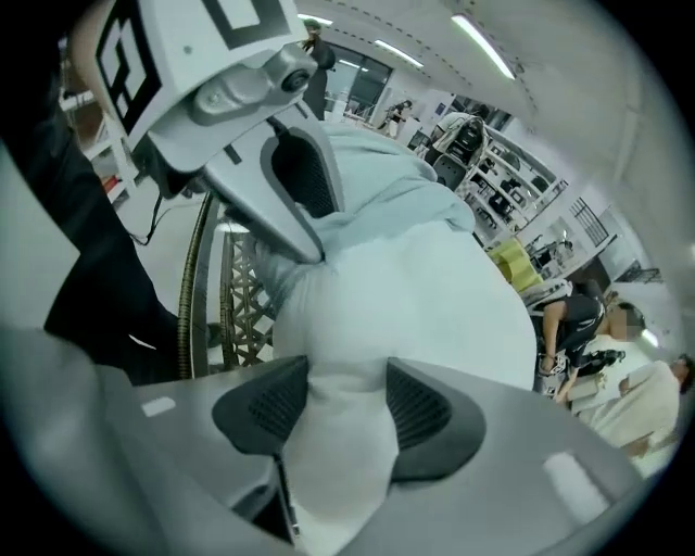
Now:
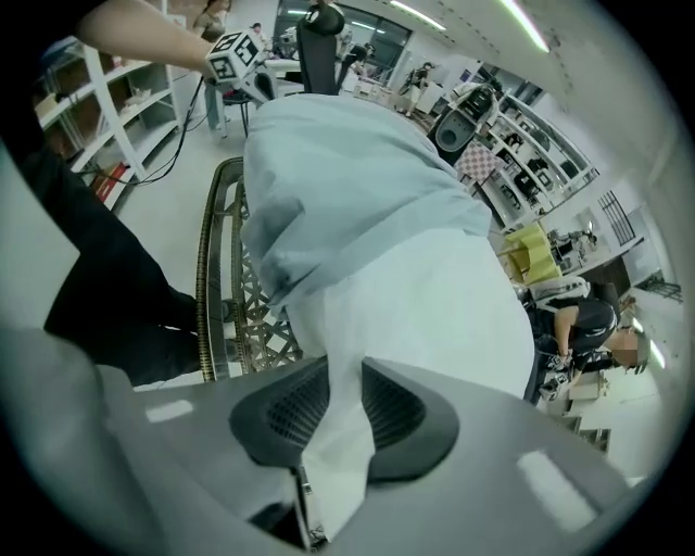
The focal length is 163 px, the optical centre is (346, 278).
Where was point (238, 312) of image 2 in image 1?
[226, 320]
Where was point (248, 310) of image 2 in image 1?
[237, 316]
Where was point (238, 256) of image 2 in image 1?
[230, 262]
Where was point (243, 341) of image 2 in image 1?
[230, 351]
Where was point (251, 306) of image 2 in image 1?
[240, 313]
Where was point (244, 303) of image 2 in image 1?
[233, 310]
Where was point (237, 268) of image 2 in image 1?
[228, 273]
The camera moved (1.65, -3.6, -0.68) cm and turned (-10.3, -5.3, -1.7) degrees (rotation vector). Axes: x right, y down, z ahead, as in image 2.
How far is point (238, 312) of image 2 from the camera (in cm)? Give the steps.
Same point in image 1: (226, 320)
Lens distortion: too large to triangulate
Depth by eye ≈ 21.0 cm
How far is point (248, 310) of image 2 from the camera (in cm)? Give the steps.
Same point in image 1: (237, 316)
Lens distortion: too large to triangulate
Depth by eye ≈ 21.6 cm
